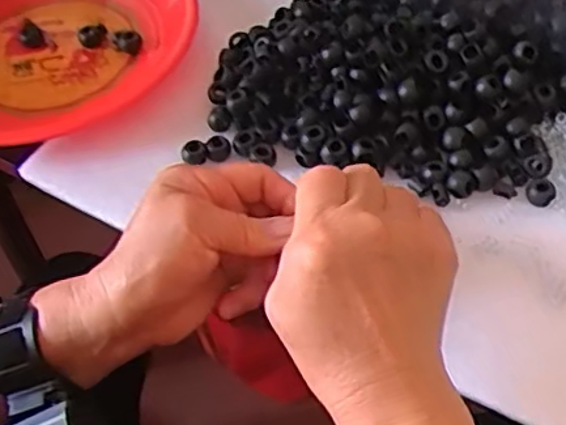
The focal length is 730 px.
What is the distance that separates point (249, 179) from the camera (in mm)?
404

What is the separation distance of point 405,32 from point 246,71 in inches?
4.35

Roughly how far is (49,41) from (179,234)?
270 mm

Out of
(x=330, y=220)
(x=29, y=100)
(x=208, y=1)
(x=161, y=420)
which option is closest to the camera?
(x=330, y=220)

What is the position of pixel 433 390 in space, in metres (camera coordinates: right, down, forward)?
(0.066, 0.078, 0.325)

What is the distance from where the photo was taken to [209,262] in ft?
1.235

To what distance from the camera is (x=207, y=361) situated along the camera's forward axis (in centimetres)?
110.2

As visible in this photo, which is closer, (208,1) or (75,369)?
(75,369)

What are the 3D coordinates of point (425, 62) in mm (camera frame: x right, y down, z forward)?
(94, -99, 481)

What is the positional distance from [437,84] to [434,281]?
0.590 ft

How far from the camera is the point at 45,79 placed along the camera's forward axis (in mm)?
532

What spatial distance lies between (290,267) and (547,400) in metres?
0.168

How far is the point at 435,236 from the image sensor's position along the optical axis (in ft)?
1.156

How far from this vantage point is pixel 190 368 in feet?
3.648

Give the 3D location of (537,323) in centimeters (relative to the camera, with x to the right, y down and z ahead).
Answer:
(14.2, 6.2, 41.2)

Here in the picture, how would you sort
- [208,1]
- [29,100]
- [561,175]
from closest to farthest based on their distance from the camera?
[561,175]
[29,100]
[208,1]

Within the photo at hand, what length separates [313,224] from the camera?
324 mm

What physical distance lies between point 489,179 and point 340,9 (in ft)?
0.528

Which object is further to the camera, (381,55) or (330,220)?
(381,55)

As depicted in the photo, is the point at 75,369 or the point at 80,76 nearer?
the point at 75,369

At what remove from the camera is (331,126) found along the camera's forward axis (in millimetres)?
480

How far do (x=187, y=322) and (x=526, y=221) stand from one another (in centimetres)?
21.7

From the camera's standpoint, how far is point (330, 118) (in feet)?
1.585
